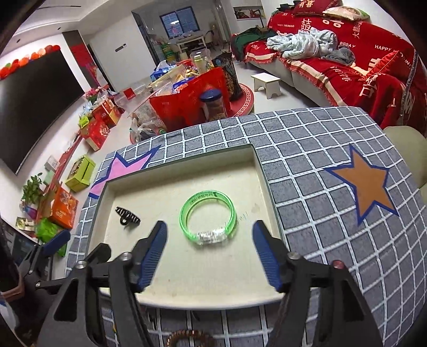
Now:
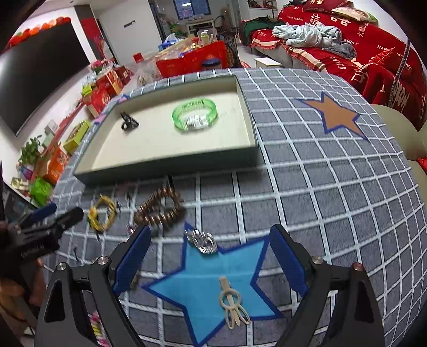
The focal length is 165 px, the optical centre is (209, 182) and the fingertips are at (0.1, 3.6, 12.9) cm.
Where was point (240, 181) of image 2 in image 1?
[268, 313]
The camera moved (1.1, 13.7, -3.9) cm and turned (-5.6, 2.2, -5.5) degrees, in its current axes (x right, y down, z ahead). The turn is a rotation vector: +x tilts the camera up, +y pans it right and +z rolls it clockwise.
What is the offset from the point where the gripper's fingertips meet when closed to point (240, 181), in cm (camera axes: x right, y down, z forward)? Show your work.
Match in image 1: (268, 313)
Lens distortion: too large to triangulate
Depth by eye: about 18.4 cm
Right of the camera: about 3.6 cm
Down from the camera: about -0.2 cm
From the fingertips = (right, down, depth) - fingertips = (3.6, -0.2, 18.4) - (0.1, 3.6, 12.9) = (3.5, -3.8, 5.5) cm
Would the fingertips close on that exact spot? no
